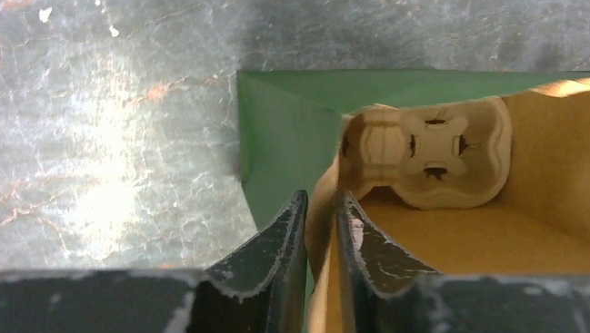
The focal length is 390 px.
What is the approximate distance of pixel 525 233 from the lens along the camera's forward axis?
27.6 centimetres

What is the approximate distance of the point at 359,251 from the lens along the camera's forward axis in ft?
0.289

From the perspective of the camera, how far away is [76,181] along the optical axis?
0.351 m

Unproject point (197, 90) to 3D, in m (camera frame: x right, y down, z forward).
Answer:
(-0.085, -0.068, 0.352)

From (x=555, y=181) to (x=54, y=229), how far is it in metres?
0.412

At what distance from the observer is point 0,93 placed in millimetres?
319

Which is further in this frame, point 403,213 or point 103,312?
point 403,213

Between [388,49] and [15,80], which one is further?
[388,49]

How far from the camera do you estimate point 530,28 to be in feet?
1.362

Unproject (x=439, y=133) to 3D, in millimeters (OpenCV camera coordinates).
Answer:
(129, -29, 339)

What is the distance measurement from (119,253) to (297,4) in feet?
0.921

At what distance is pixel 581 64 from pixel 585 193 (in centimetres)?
28.4

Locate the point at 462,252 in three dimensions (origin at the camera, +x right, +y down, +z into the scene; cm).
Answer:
(11.3, 5.8, 25.8)

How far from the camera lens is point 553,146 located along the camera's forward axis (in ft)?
0.917

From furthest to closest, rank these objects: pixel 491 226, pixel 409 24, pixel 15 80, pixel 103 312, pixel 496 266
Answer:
1. pixel 409 24
2. pixel 15 80
3. pixel 491 226
4. pixel 496 266
5. pixel 103 312

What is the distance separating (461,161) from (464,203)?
1.49 inches

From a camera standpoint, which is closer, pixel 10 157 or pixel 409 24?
pixel 10 157

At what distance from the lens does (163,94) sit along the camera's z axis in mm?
346

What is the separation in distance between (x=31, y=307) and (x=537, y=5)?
513 mm

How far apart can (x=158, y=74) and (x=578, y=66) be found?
47.7cm

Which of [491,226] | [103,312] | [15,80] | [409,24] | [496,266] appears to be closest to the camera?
[103,312]

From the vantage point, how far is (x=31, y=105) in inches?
12.83

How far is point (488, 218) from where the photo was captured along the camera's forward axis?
30.6 cm
